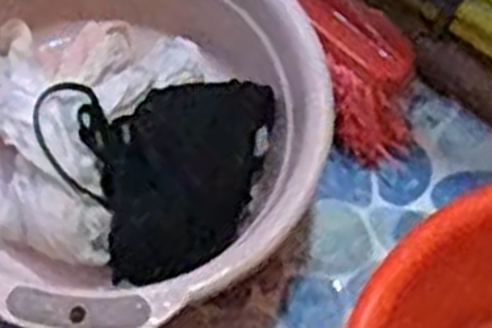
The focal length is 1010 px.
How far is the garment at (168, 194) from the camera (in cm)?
70.8
